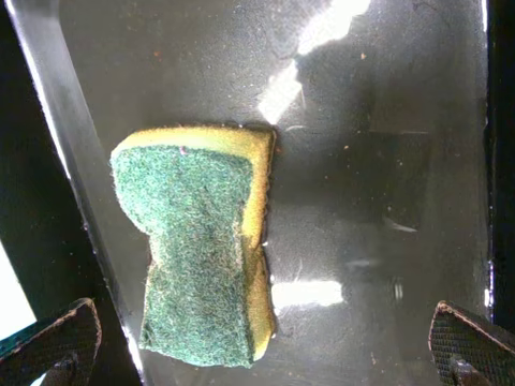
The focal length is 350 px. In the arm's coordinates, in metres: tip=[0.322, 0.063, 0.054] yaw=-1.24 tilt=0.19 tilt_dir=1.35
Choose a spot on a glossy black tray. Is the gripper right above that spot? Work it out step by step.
Glossy black tray: pixel (373, 161)
Where the gripper would land: (284, 231)
Offset right in the image ≈ 0.033 m
Offset up in the image ≈ 0.033 m
Image right, in the arm's axes = (cos(yaw), sin(yaw)) = (cos(-1.24), sin(-1.24)) = (0.325, -0.946)
Image up, in the arm's axes = (-sin(yaw), cos(yaw)) = (0.946, 0.325)
Move = offset right × image right + offset up × image up = 0.033 × (0.325, -0.946) + 0.033 × (0.946, 0.325) = (0.042, -0.020) m
Target = tip + move = (0.322, 0.063) + (0.042, -0.020) = (0.364, 0.043) m
Length of the move = √(0.042² + (-0.020)²) = 0.047 m
Lined up (within 0.02 m)? 0.047 ≥ 0.02, so no
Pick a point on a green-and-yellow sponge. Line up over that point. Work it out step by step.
Green-and-yellow sponge: pixel (203, 257)
Where the gripper would land: (284, 231)
Offset right in the image ≈ -0.028 m
Offset up in the image ≈ 0.000 m
Image right, in the arm's axes = (cos(yaw), sin(yaw)) = (cos(-1.24), sin(-1.24)) = (0.325, -0.946)
Image up, in the arm's axes = (-sin(yaw), cos(yaw)) = (0.946, 0.325)
Move = offset right × image right + offset up × image up = -0.028 × (0.325, -0.946) + 0.000 × (0.946, 0.325) = (-0.009, 0.026) m
Target = tip + move = (0.322, 0.063) + (-0.009, 0.026) = (0.313, 0.089) m
Length of the move = √((-0.009)² + 0.026²) = 0.028 m
Lined up before moving (within 0.02 m)? 0.028 ≥ 0.02, so no
